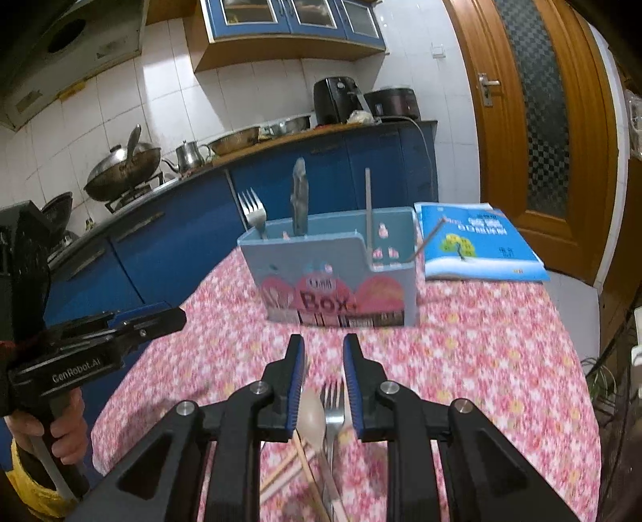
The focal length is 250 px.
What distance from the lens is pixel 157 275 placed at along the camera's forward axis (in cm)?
57.9

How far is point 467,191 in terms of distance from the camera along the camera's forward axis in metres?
1.26

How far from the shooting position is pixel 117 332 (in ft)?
0.36

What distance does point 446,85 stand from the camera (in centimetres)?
94.2

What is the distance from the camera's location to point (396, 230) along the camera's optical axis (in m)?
0.26

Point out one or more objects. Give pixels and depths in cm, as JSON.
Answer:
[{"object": "loose spoon", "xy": [311, 413], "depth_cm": 18.5}, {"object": "box", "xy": [340, 281], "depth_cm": 24.2}]

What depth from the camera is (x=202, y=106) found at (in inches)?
33.65

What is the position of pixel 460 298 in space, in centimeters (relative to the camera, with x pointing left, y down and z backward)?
(-17.4, 2.4, -27.4)

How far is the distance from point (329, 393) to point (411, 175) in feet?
4.08

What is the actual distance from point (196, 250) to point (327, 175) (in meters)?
0.52

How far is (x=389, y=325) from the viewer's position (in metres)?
0.26

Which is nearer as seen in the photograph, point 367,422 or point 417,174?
point 367,422

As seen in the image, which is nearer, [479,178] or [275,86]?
[275,86]

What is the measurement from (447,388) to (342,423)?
0.314 feet

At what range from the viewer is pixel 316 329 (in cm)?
28.4

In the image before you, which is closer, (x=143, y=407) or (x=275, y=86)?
(x=143, y=407)

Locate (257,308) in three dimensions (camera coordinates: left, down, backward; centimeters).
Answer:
(9.9, 4.4, -36.9)

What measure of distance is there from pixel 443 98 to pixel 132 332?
163.0 centimetres
